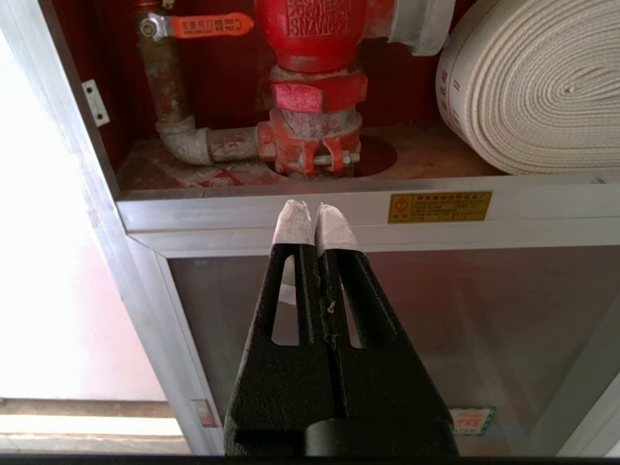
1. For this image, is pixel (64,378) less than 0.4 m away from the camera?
no
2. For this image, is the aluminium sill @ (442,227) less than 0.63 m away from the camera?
yes
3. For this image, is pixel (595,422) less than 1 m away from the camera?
yes
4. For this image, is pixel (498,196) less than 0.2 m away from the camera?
no
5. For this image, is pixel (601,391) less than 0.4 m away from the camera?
no
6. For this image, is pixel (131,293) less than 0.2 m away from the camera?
no
